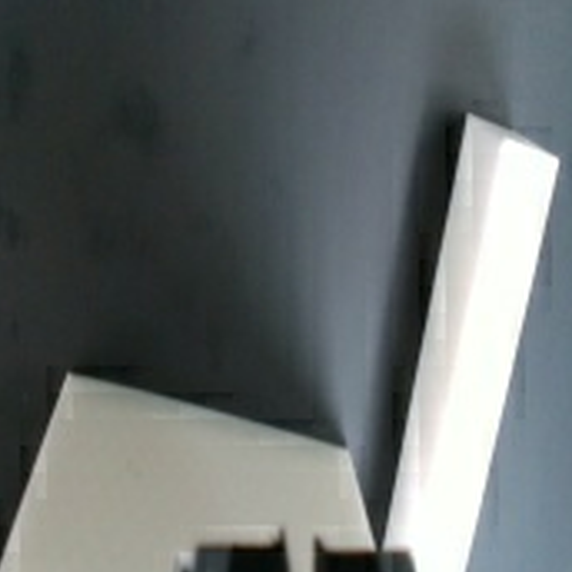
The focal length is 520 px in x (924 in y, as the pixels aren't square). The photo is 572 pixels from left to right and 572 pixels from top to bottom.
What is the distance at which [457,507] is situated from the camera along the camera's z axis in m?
0.21

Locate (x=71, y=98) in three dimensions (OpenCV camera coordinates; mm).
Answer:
(-78, -38, 190)

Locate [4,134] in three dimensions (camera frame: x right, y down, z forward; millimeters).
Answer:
(-103, -31, 189)

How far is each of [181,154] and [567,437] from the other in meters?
0.18

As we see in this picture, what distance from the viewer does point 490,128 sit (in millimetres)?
198

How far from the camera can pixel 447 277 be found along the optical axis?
8.29 inches

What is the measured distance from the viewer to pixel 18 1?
0.597ft

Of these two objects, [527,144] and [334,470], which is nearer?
[527,144]

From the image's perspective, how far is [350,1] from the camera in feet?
0.64

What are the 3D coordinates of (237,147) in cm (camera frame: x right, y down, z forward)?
(-1.8, -3.0, 20.0)

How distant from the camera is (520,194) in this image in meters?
0.18

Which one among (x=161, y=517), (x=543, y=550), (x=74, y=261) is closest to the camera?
(x=161, y=517)

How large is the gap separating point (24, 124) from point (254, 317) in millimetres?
95

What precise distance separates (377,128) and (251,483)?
100 millimetres

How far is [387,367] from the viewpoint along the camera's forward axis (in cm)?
22.4

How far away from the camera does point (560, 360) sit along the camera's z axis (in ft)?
0.77

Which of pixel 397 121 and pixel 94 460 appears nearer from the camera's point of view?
pixel 94 460

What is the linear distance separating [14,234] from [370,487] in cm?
15.8

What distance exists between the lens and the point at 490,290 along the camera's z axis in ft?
0.63

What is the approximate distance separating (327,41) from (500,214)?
0.231 feet

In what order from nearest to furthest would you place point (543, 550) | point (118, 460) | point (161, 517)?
1. point (161, 517)
2. point (118, 460)
3. point (543, 550)

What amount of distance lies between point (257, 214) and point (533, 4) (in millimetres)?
113

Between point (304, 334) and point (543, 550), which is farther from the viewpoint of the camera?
point (543, 550)
